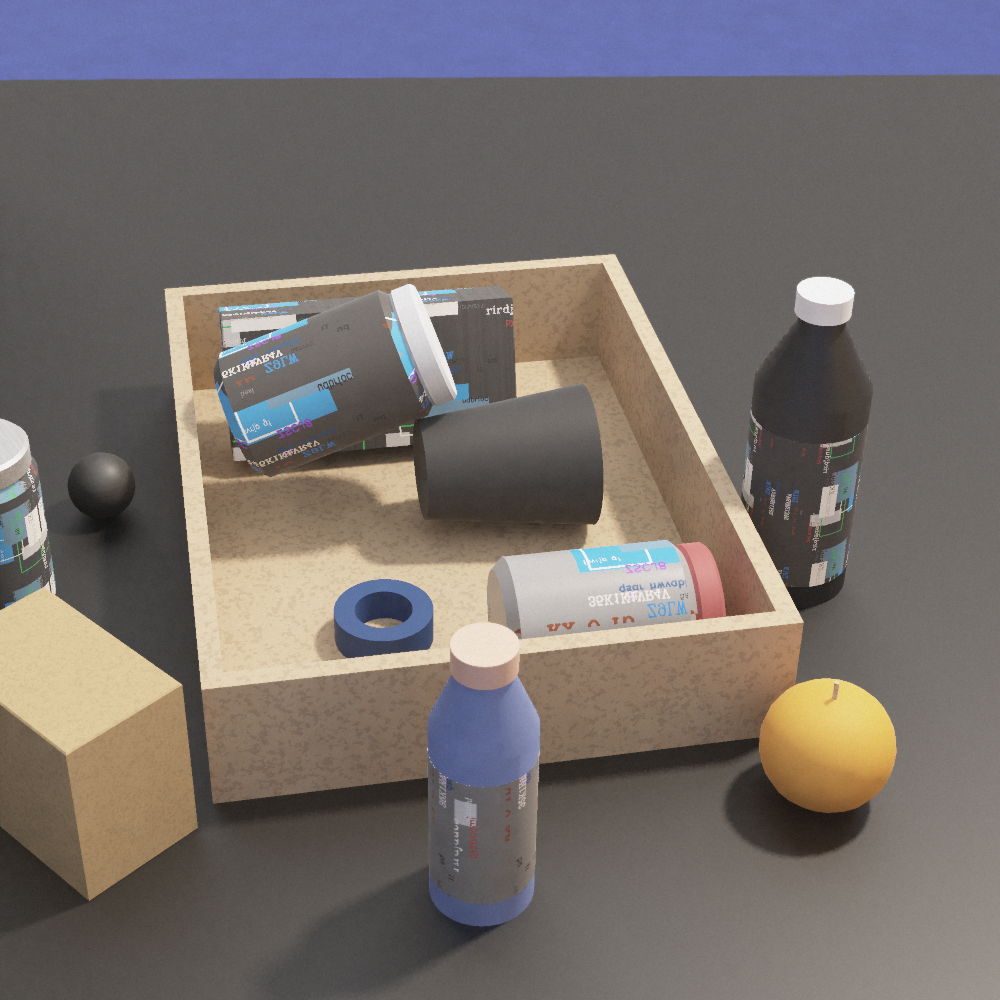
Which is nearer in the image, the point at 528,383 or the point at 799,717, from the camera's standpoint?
the point at 799,717

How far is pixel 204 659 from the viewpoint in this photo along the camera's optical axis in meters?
0.91

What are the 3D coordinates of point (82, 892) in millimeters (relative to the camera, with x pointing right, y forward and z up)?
(-196, 878, -185)

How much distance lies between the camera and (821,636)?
1.05 meters

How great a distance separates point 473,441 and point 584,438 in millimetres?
64

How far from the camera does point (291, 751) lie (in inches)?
36.31

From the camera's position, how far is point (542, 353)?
1279mm

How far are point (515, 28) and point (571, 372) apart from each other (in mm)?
2406

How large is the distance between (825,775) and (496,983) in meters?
0.19

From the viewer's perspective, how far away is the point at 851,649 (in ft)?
3.41

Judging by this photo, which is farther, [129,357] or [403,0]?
[403,0]

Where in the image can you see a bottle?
(483,781)

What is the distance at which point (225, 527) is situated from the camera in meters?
1.12

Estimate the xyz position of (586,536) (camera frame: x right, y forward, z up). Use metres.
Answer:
(0.052, 1.116, -0.022)

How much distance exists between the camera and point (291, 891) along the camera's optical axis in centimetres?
88.5

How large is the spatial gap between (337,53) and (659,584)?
2.63 meters

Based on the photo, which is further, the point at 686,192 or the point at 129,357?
the point at 686,192

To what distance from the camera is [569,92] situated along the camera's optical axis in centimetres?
167.1
